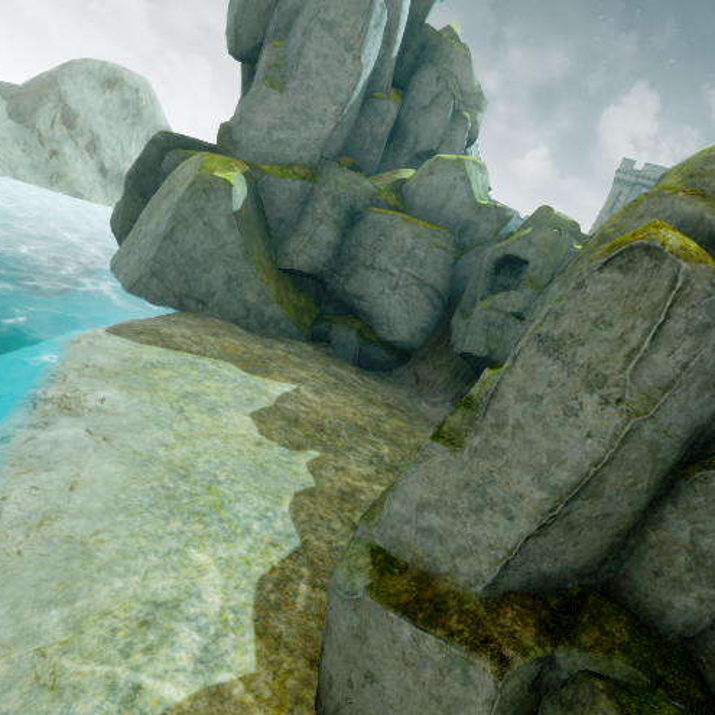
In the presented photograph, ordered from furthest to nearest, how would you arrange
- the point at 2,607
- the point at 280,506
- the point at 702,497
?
the point at 280,506 > the point at 2,607 > the point at 702,497

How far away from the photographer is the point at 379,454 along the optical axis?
10.7 m

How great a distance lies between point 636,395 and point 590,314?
0.66m

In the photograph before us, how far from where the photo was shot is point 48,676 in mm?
3711

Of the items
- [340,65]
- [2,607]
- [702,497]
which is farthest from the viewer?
[340,65]

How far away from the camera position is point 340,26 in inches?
751

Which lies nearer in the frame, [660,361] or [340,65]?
[660,361]

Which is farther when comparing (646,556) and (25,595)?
(25,595)

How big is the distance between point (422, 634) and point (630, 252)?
319 cm

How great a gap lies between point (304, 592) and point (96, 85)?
56.7m

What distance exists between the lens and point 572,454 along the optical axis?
10.8 feet

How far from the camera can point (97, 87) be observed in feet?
153

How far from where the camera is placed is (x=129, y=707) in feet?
11.8

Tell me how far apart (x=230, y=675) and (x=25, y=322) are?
20.7 m

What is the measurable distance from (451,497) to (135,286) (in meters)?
16.3

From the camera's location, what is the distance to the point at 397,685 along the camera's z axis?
3.54 metres

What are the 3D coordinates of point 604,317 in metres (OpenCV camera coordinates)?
(1.77, -0.28, 3.39)

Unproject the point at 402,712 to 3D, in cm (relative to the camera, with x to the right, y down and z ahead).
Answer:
(34, 277, 346)

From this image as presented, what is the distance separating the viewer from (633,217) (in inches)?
160

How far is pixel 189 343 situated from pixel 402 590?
11.2 m

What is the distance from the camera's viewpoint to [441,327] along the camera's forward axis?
18.4 m

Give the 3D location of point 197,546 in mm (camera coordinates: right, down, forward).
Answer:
(-2043, 2416, 5705)

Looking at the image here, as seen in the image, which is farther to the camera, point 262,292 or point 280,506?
point 262,292
